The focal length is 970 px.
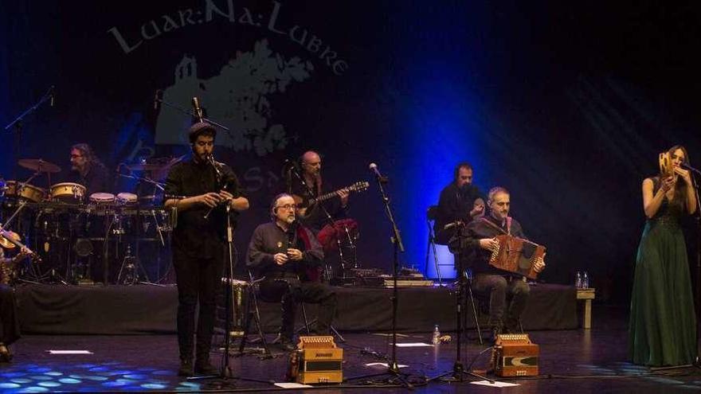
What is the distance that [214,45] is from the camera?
1236 centimetres

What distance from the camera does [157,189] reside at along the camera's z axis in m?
11.8

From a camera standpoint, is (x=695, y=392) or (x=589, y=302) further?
(x=589, y=302)

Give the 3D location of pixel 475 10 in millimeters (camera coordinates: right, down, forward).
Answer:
(1734, -2593, 13453)

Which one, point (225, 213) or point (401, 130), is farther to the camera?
point (401, 130)

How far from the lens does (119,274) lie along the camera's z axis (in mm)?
11383

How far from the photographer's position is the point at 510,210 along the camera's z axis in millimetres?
13633

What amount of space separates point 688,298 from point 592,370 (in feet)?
3.35

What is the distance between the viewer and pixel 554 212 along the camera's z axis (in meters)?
13.8

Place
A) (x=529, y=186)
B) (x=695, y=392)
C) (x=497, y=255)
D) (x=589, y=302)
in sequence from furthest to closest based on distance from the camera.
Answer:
(x=529, y=186) → (x=589, y=302) → (x=497, y=255) → (x=695, y=392)

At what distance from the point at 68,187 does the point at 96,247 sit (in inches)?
33.2

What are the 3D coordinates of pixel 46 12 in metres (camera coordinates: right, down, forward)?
(-3.76, -2.28, 11.95)

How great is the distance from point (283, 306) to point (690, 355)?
3.57 m

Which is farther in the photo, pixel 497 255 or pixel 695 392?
pixel 497 255

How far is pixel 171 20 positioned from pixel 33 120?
2.12 meters

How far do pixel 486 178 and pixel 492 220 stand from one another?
3858mm

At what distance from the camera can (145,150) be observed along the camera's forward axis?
39.9 feet

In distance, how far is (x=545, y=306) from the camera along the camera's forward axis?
11195mm

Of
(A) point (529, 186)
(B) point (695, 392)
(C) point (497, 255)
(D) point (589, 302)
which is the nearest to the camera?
(B) point (695, 392)

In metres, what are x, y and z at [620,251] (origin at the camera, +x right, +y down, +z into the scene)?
(3.79, 0.76, 13.61)

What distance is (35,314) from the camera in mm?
9664

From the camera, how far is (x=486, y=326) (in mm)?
10344

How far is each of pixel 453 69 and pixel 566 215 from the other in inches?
104
